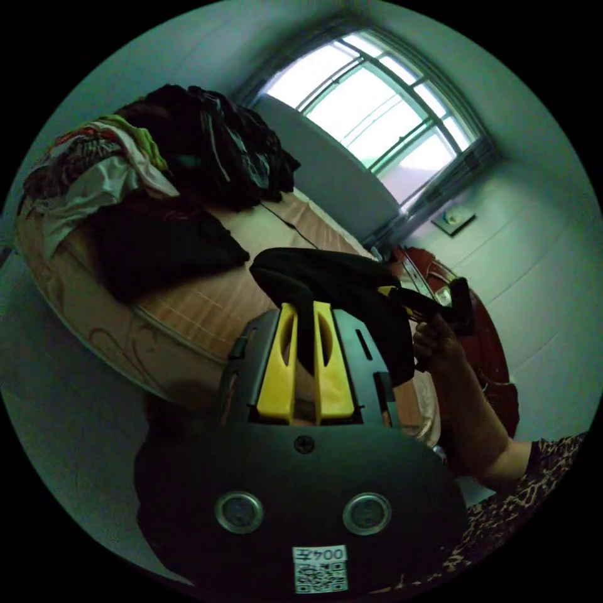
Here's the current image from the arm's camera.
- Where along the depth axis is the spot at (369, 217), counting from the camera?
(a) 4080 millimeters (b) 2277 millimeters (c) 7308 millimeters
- b
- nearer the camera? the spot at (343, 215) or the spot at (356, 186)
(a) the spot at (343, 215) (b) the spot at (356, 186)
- b
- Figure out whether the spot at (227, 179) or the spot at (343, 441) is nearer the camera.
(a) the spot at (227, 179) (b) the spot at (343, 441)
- b
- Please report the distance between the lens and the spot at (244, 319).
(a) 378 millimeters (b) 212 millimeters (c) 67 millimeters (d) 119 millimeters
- a
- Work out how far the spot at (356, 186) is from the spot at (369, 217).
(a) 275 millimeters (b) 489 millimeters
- b
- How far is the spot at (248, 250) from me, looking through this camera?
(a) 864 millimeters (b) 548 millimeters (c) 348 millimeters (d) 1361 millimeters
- b
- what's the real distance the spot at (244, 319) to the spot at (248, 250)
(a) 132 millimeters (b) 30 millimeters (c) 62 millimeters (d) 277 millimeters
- d
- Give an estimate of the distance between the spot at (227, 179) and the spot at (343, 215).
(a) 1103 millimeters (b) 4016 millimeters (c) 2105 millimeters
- c
